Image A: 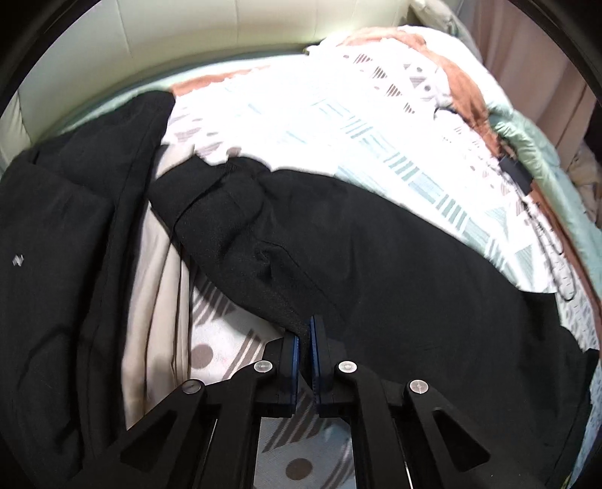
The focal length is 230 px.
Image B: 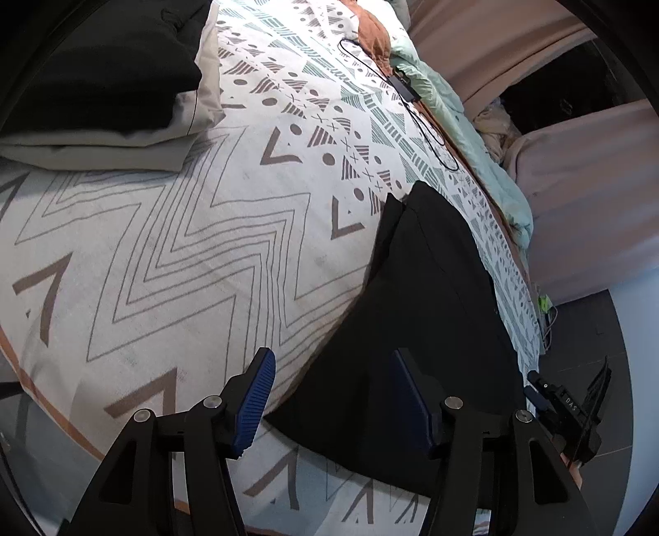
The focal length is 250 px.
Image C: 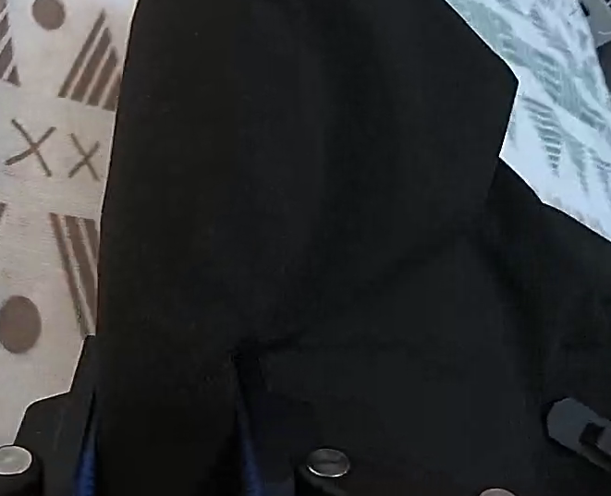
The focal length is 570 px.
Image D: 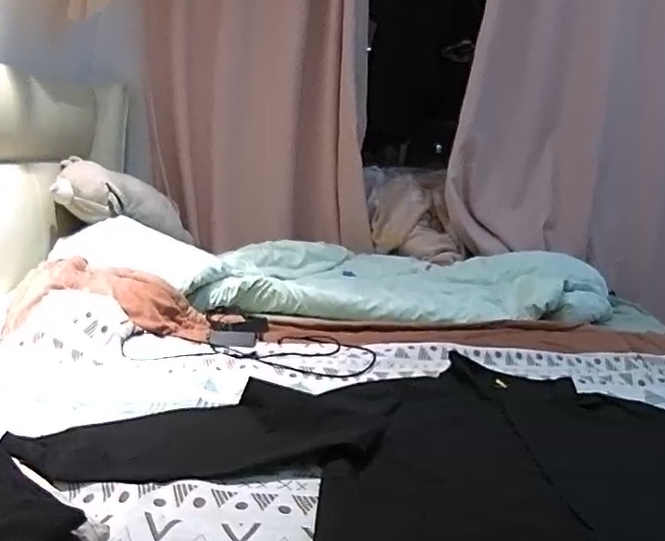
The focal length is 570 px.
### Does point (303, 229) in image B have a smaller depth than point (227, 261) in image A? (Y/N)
N

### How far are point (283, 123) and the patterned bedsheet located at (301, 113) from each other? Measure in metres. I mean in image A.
0.037 m

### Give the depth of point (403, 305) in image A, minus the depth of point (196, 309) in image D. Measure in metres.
-1.222 m

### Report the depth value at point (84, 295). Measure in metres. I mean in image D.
1.073 m

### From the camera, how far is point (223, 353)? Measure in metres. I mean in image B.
0.119 m

